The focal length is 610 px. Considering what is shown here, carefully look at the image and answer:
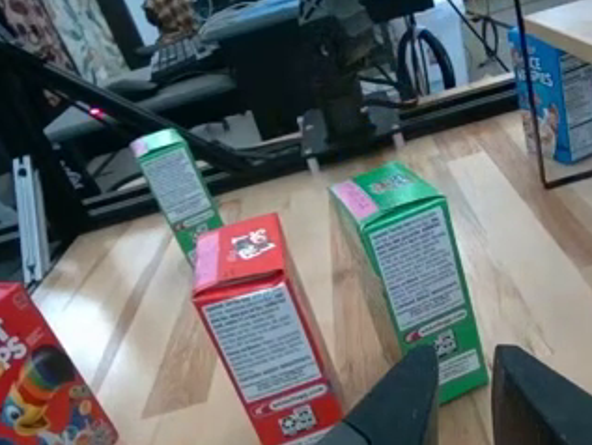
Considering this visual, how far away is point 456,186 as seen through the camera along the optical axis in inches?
22.55

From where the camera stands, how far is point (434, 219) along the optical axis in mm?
285

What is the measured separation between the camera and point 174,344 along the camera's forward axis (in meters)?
0.503

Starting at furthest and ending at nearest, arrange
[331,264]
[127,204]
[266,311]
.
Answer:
1. [127,204]
2. [331,264]
3. [266,311]

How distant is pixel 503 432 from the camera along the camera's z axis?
87mm

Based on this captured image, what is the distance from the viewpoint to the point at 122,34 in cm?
556.0

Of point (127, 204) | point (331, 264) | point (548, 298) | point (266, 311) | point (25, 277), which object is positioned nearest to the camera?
point (266, 311)

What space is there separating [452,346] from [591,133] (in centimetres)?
33.7

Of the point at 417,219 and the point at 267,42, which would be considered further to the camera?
the point at 267,42

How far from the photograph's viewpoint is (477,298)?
39.8 cm

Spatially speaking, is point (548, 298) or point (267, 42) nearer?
point (548, 298)

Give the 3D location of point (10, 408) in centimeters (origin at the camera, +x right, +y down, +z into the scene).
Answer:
(-15.2, 10.1, 35.0)

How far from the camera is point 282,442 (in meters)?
0.294

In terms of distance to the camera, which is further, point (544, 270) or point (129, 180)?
point (129, 180)

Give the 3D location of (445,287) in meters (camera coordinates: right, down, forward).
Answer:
(0.076, 0.033, 0.299)

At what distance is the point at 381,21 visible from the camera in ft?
3.671

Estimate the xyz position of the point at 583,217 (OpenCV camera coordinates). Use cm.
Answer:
(22.5, -0.5, 44.4)

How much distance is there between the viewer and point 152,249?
0.715m

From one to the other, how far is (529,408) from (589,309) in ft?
1.024

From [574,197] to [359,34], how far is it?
32.9 cm

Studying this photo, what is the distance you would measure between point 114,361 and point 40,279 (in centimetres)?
27.5

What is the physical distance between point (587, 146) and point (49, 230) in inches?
25.55

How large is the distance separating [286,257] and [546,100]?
1.209ft
